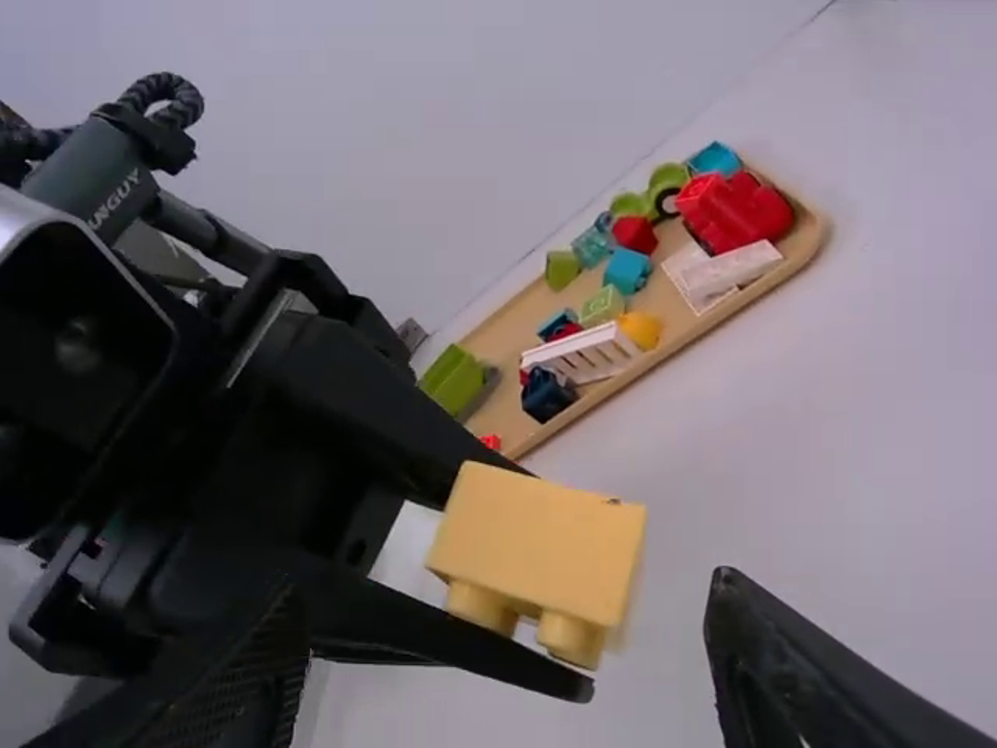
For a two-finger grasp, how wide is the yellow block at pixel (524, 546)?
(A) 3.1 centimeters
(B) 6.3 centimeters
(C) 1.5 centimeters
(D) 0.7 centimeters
(A) 3.1 centimeters

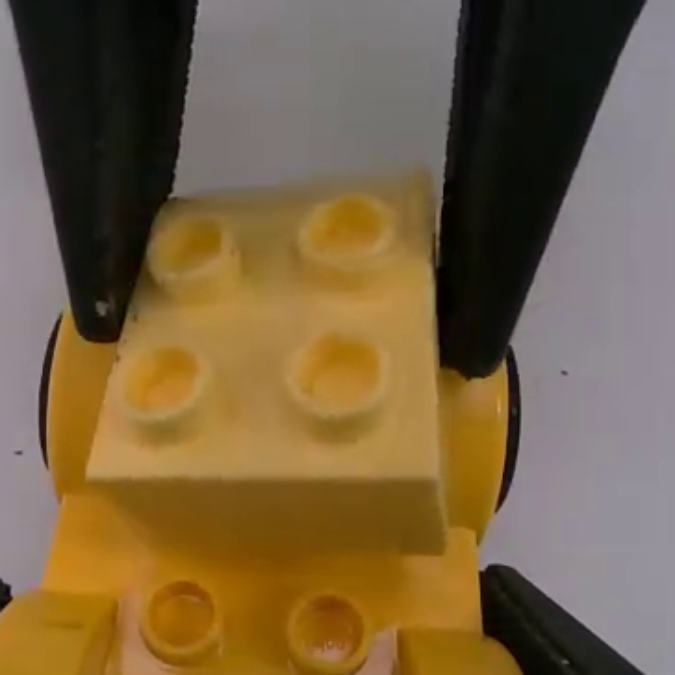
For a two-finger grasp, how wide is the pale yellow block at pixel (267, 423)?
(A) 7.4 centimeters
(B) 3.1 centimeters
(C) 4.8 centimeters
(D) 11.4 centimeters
(B) 3.1 centimeters

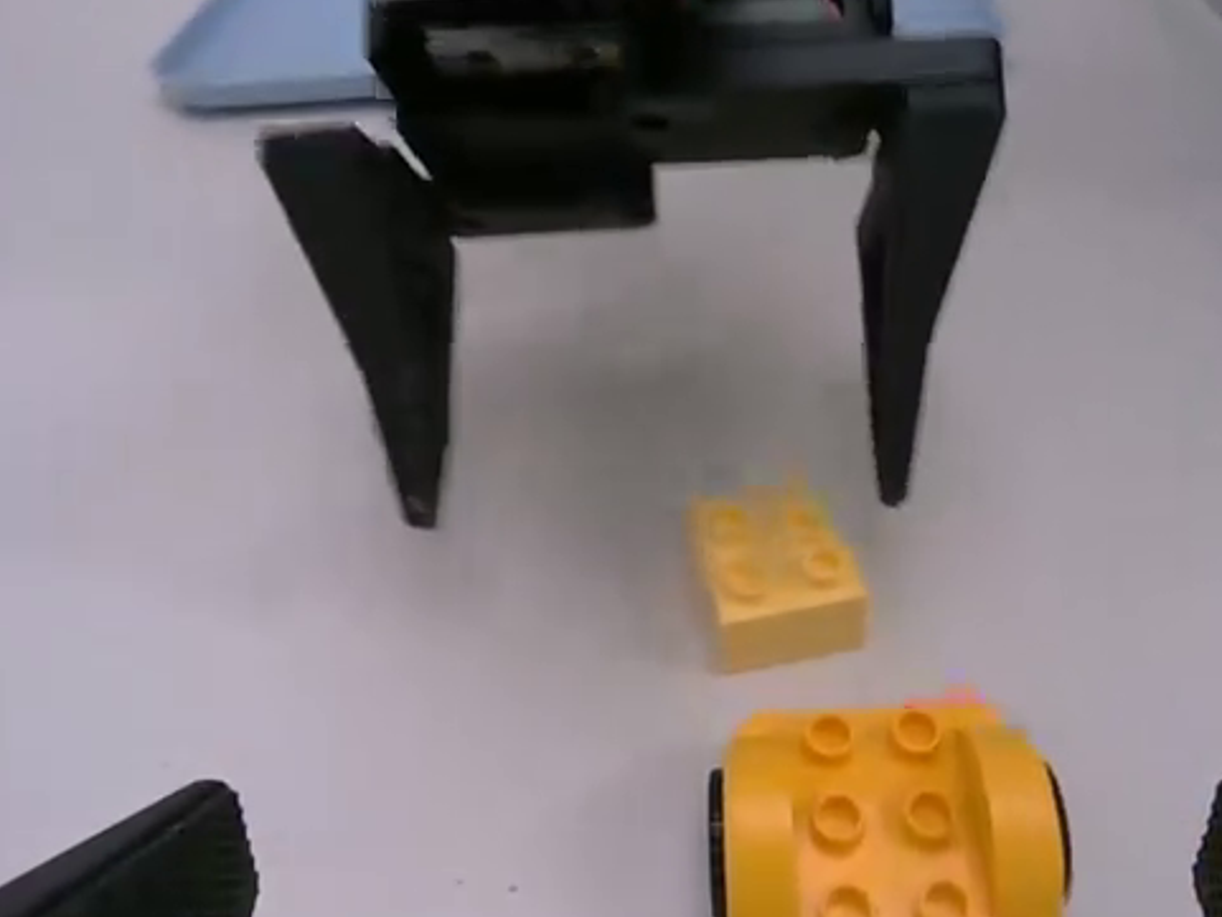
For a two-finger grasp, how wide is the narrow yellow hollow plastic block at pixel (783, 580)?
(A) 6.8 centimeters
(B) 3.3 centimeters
(B) 3.3 centimeters

